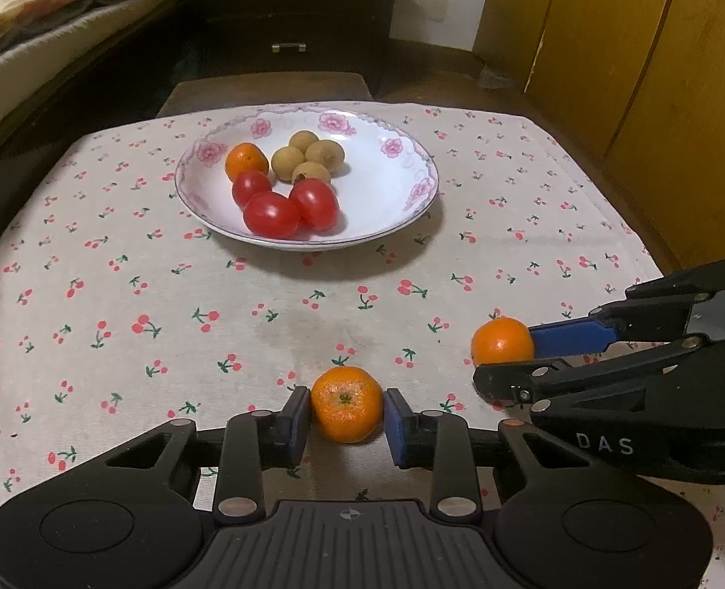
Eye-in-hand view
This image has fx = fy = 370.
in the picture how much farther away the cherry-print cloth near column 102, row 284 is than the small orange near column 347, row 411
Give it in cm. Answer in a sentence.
The depth of the cherry-print cloth near column 102, row 284 minus the depth of the small orange near column 347, row 411 comes out to 4.6 centimeters.

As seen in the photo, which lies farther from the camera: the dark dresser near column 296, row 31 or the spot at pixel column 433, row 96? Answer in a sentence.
Of the dark dresser near column 296, row 31 and the spot at pixel column 433, row 96, the one sitting further away is the spot at pixel column 433, row 96.

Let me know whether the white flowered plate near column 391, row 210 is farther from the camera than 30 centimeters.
Nope

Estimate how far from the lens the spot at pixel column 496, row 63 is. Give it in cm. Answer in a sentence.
The distance between the lens and the spot at pixel column 496, row 63 is 111.4 centimeters.

